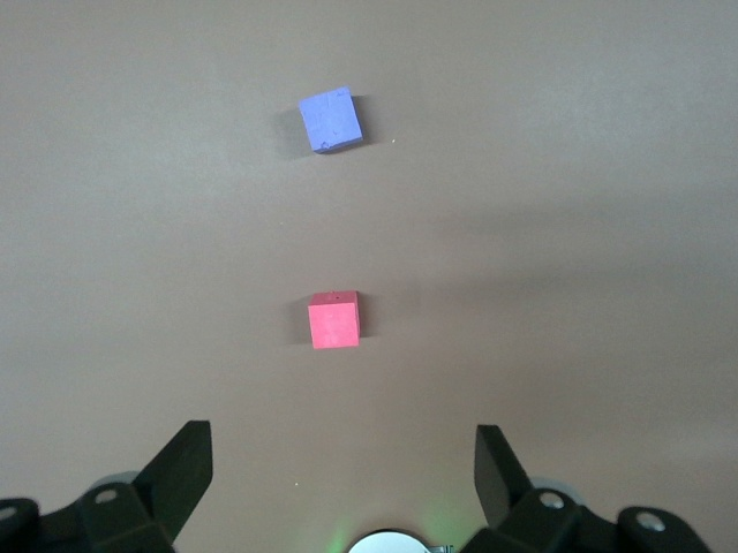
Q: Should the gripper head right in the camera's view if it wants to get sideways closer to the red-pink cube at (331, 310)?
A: no
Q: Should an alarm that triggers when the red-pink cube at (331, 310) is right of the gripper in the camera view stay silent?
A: yes
